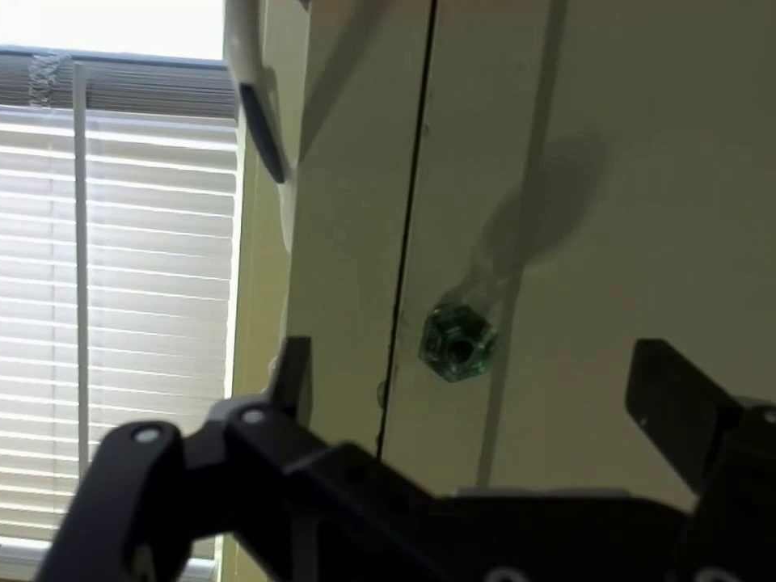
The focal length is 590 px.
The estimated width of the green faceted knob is 2.8 cm.
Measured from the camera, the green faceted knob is 23.4 cm away.
